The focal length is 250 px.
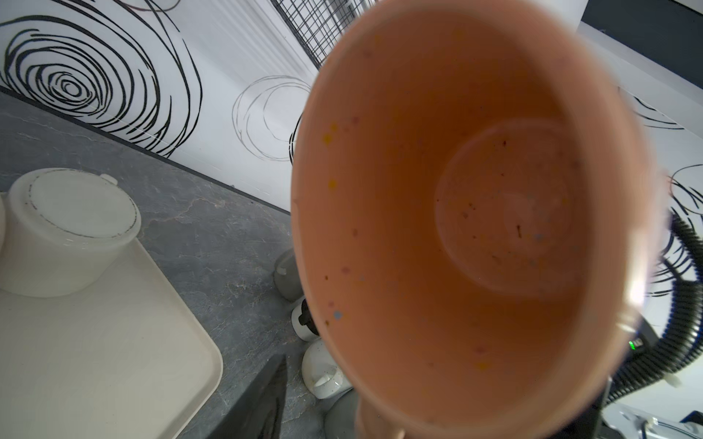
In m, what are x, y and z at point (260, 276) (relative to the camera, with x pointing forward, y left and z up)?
(0.473, 0.170, -0.095)

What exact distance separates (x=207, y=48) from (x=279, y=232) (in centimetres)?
36.5

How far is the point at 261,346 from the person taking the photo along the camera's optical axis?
1.268 feet

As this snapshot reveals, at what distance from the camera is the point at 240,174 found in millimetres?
585

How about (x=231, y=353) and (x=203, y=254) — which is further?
(x=203, y=254)

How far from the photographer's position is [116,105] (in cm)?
38.5

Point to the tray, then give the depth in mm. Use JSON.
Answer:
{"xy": [95, 342], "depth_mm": 234}

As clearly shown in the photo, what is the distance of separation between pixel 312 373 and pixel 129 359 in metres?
0.249

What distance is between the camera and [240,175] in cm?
58.7

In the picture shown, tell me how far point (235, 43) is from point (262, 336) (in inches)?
17.57

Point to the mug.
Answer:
[475, 228]

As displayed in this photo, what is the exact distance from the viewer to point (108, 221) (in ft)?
0.732

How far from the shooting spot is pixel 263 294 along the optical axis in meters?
0.451

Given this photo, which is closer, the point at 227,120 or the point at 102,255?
the point at 102,255

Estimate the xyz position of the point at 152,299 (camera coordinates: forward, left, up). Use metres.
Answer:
(0.295, 0.236, -0.085)

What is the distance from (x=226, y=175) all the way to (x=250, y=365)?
0.391 m

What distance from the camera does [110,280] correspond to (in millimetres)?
271

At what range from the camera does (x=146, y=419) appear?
233mm

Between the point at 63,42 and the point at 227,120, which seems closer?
the point at 63,42
